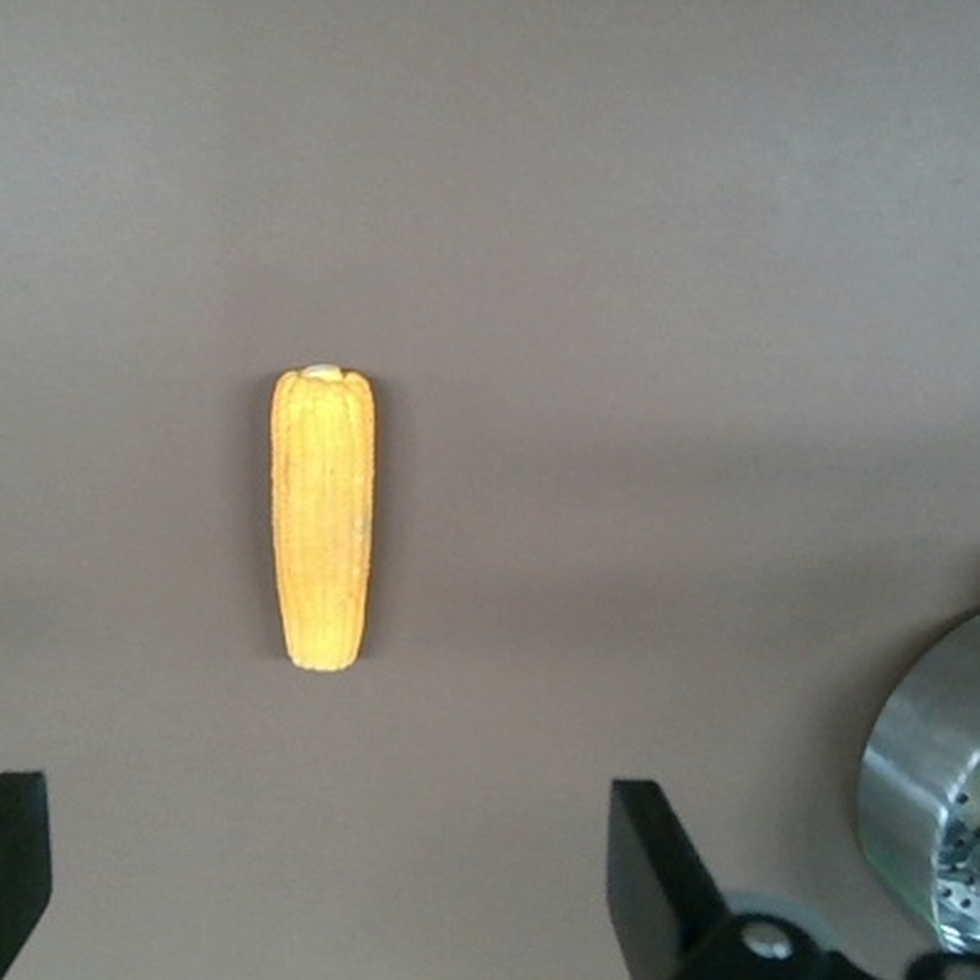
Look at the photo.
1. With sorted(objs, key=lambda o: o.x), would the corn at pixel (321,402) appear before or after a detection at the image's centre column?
Before.
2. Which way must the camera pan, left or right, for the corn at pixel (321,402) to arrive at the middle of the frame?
Left.
